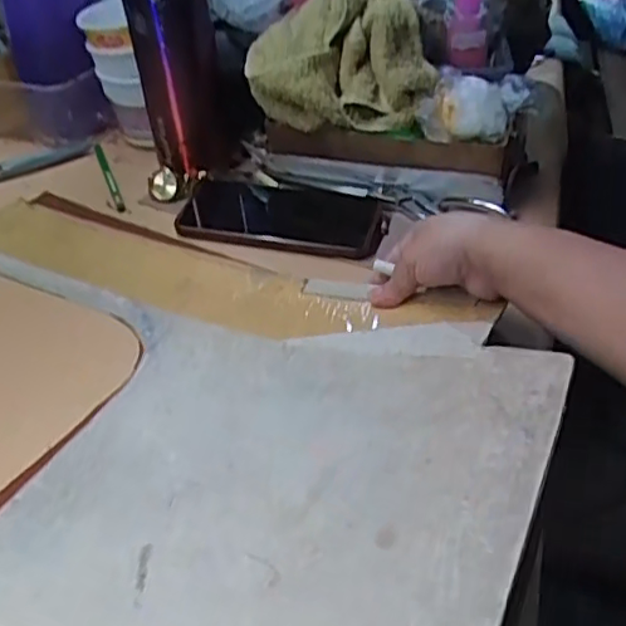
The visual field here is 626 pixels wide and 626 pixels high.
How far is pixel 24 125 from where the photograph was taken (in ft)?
2.400

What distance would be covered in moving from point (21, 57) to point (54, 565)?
1.651 feet

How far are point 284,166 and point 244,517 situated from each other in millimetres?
375

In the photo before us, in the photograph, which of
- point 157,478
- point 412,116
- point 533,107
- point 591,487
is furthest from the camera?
point 591,487

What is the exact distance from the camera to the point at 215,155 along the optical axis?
67.2 centimetres

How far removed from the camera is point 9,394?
0.518 metres

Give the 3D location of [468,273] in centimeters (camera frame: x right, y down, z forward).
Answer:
(9.8, -2.5, 44.2)

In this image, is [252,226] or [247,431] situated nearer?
[247,431]

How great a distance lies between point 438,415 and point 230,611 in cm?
15.3

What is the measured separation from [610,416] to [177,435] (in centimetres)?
51.1

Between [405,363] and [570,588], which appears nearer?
[405,363]

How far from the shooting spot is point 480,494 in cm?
34.8

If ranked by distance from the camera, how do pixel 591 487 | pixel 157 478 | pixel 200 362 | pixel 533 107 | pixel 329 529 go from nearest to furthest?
pixel 329 529, pixel 157 478, pixel 200 362, pixel 533 107, pixel 591 487

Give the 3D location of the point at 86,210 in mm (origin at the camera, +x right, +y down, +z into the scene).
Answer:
(-201, -90, 639)

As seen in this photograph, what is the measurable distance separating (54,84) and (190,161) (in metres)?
0.147

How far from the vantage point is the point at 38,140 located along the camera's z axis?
29.09 inches

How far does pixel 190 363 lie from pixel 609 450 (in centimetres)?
49.2

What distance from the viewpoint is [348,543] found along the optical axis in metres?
0.348

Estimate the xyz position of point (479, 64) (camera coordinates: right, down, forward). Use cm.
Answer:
(15.5, -23.1, 65.9)

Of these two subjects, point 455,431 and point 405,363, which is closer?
point 455,431

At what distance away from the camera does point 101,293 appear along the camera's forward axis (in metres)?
0.543

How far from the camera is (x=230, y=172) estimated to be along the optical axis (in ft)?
2.230

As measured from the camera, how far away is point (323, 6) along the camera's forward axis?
1.974 feet
